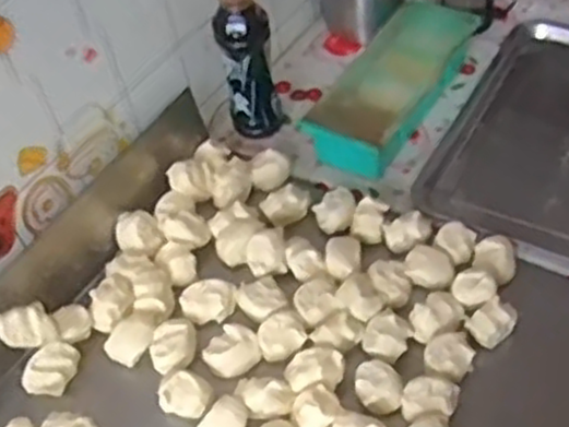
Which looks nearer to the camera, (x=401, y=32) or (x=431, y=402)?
(x=431, y=402)

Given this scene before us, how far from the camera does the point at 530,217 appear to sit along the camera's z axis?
972 mm

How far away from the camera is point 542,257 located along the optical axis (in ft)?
2.976

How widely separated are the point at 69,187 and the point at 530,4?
0.733 m

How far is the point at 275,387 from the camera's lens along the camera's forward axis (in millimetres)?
819

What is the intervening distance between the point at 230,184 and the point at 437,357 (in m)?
0.355

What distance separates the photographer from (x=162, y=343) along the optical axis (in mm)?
882

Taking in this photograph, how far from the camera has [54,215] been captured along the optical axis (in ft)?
3.101

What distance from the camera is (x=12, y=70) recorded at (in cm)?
83.2

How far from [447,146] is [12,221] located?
537 millimetres

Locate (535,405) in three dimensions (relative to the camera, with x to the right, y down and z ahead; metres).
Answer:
(0.284, 0.218, 0.887)

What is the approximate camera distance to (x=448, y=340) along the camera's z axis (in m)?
0.828

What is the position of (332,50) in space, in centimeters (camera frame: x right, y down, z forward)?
(7.3, -24.2, 123.0)

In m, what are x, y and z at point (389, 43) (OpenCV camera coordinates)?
(0.145, -0.235, 1.128)

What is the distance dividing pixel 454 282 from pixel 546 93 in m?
0.410

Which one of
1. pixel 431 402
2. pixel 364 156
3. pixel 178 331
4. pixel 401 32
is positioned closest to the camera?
pixel 431 402

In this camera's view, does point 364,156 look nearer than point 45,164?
No

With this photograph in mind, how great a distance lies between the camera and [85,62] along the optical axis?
0.919 meters

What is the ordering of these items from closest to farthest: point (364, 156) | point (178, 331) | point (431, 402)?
point (431, 402), point (178, 331), point (364, 156)

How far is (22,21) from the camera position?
2.713 ft

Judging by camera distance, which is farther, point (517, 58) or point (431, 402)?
point (517, 58)

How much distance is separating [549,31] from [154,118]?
0.599 meters

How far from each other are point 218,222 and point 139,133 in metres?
0.146
